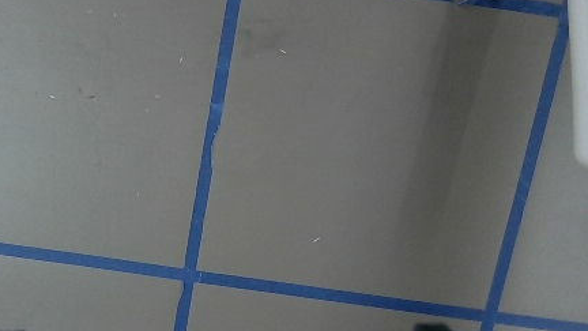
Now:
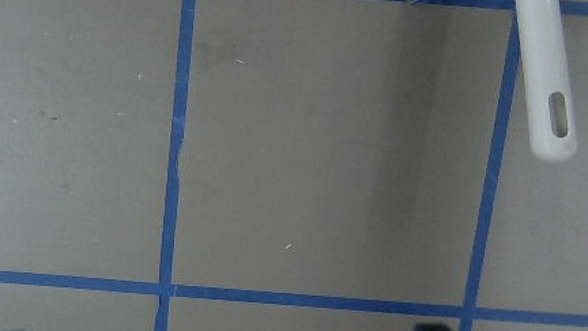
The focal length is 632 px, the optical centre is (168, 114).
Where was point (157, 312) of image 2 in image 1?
[180, 298]
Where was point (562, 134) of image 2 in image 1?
out of view
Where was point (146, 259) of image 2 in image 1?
[173, 244]
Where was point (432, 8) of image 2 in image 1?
[478, 10]
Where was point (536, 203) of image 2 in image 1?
[566, 212]
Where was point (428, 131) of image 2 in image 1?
[464, 133]
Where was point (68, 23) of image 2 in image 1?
[113, 2]
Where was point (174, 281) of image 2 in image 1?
[200, 267]
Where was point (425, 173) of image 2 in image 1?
[458, 175]
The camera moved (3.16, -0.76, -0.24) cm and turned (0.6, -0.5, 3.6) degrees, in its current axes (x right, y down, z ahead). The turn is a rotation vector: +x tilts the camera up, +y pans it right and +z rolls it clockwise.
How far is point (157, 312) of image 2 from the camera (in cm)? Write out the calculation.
In image 1: (180, 298)
Lens distortion: small
Without the rotation = (180, 298) rotated by (-0.6, 0.5, -3.6) degrees = (197, 304)
Shift in x = 197 - 157 = 40 px
Pixels from centre = 197 - 168 = 29 px
Depth = (focal length · move right - pixels from centre · move ahead) / shift = (632 · 3.16 - 29 · (-0.24)) / 40 = (1997.12 - (-6.96)) / 40 = 2004.08 / 40 = 50.1 cm
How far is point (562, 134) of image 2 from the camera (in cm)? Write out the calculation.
In image 1: out of view, so can't triangulate
Depth ≈ 37.9 cm
